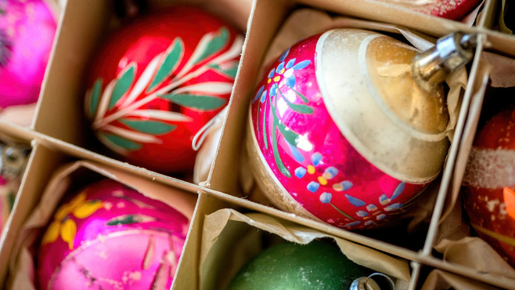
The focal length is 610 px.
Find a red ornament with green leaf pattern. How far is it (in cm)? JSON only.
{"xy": [162, 85], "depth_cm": 19.4}
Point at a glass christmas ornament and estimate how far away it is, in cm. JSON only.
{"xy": [352, 125], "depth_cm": 16.7}
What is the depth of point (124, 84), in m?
0.196
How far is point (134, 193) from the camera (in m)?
0.205
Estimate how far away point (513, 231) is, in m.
0.166
